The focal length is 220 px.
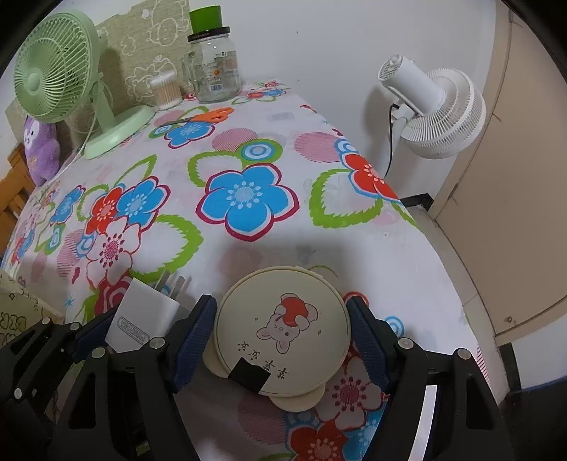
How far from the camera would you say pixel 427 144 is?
38.1 centimetres

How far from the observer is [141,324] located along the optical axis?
9.2 cm

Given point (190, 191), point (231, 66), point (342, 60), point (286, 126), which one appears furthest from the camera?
point (342, 60)

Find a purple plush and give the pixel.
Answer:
(40, 149)

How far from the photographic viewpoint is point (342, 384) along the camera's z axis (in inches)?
3.75

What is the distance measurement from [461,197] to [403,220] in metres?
1.046

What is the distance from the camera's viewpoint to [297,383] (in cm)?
9.0

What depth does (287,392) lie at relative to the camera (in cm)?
8.8

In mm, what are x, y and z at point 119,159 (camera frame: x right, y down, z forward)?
(-239, -123, 239)

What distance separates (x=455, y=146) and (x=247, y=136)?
17.48 inches

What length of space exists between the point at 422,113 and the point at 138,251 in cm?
60.2

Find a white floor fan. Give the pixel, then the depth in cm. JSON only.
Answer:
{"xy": [432, 106], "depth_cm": 34.1}

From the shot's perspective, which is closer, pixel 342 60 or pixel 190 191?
pixel 190 191

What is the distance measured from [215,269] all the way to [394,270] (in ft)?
0.386

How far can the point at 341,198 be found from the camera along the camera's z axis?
0.546ft

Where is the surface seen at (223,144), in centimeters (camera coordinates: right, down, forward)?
(-6.5, -11.0, 22.1)

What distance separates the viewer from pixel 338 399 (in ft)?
0.298

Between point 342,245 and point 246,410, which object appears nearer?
point 246,410

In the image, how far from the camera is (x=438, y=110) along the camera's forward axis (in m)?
0.337
